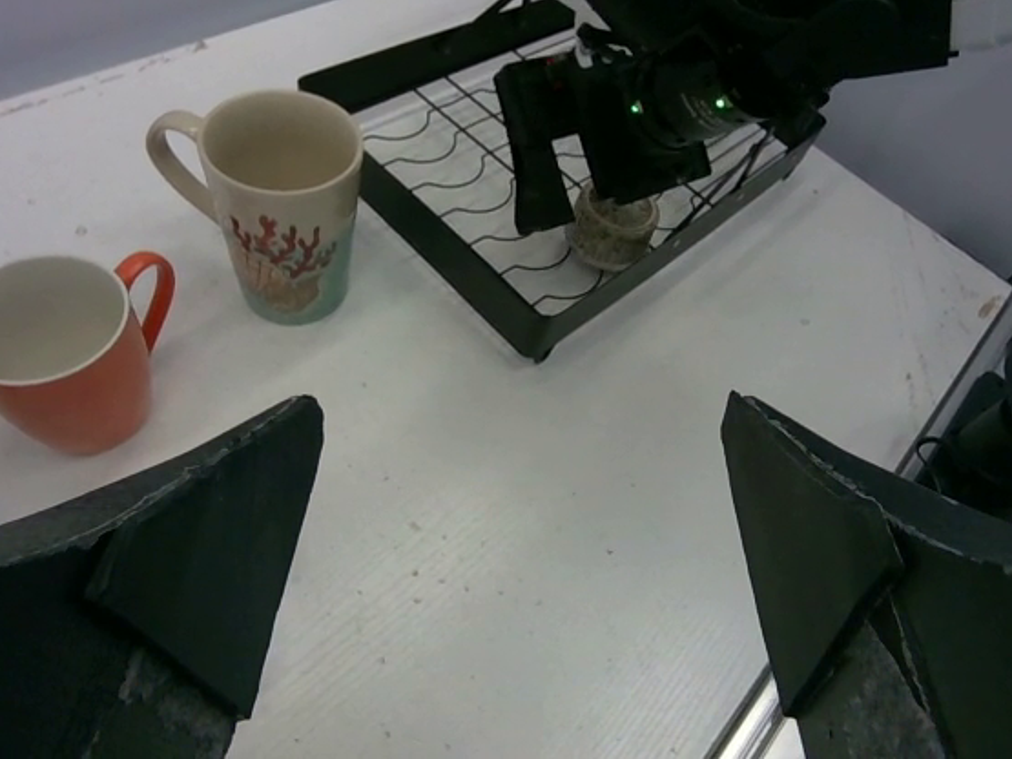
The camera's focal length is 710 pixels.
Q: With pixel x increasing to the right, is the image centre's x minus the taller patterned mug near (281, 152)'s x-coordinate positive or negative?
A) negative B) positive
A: B) positive
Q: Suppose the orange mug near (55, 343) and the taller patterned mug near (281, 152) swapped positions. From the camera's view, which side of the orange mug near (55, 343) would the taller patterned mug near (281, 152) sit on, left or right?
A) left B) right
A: A) left
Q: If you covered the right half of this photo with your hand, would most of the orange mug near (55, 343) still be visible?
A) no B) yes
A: B) yes
